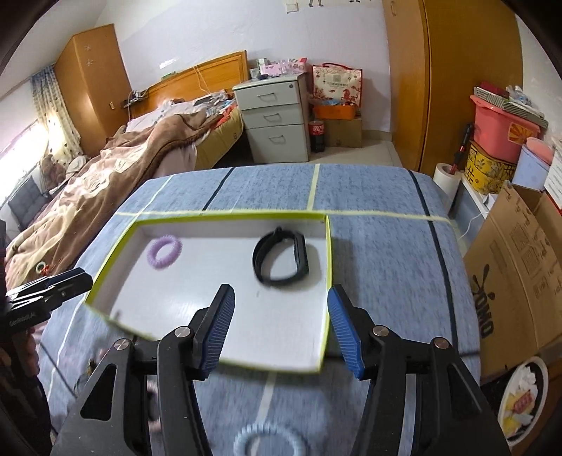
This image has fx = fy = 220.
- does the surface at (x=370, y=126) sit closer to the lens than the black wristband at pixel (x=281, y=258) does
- No
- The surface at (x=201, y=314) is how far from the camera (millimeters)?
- 87 mm
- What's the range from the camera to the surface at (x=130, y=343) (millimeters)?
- 62 mm
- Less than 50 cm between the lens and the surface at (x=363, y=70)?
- No
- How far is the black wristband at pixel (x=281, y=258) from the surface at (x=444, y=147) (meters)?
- 0.96 m
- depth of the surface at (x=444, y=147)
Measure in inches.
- 27 in
